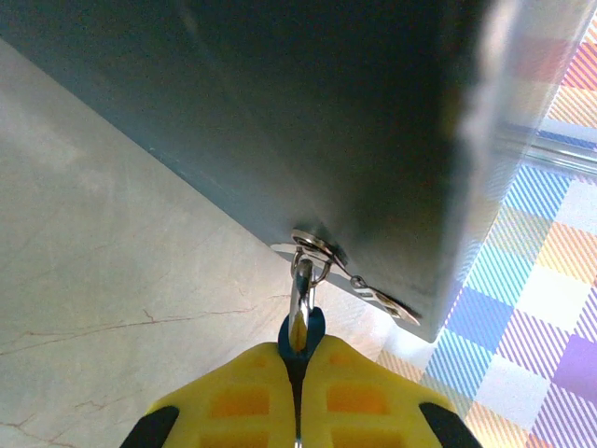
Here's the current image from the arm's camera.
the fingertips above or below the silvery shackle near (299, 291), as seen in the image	below
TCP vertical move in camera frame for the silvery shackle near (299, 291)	up
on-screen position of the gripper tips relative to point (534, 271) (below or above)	below
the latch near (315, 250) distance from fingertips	1.2 in
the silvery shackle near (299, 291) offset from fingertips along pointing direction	0.3 in
